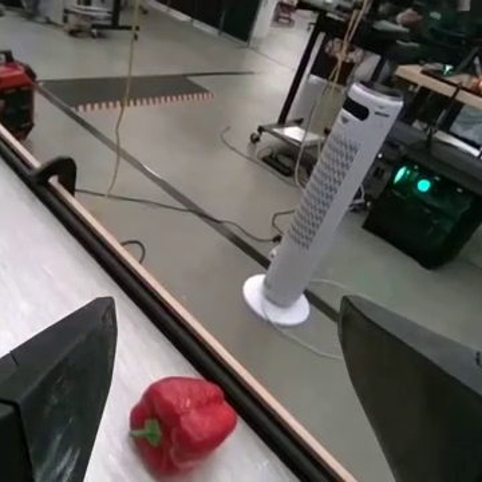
In reality, the red pepper at (184, 415) is eighty-two millimetres wide.
